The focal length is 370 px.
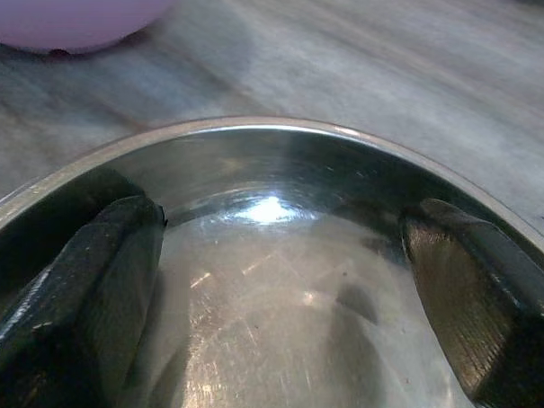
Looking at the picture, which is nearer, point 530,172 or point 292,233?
point 292,233

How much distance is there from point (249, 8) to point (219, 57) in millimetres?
57

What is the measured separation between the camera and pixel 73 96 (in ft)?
0.462

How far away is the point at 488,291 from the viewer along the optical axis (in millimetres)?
63

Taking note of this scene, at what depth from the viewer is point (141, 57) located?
16.3 cm

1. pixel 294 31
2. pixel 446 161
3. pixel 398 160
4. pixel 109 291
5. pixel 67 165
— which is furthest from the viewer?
pixel 294 31

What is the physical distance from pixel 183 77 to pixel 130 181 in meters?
0.071

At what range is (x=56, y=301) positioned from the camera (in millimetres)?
57

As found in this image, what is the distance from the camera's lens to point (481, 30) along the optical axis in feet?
0.778

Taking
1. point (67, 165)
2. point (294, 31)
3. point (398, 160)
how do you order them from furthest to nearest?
point (294, 31) > point (398, 160) > point (67, 165)

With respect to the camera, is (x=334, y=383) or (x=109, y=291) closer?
(x=109, y=291)

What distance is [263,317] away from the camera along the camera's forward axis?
10.5 cm

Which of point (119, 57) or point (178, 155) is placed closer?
point (178, 155)

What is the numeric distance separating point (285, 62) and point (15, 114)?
0.115 m

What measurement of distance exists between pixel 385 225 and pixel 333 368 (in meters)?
0.049

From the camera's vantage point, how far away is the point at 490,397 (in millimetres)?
63

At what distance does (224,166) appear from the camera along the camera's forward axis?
0.112 meters

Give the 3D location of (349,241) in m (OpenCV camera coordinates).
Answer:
(0.026, 0.012, 0.122)

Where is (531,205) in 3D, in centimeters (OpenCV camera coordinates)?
(10.2, 0.1, 14.2)

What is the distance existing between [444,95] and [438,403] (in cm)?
14.3

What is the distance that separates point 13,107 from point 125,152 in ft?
0.219

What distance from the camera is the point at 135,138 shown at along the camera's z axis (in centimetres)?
10.4

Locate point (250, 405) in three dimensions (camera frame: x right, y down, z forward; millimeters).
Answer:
(-5, 50, 90)
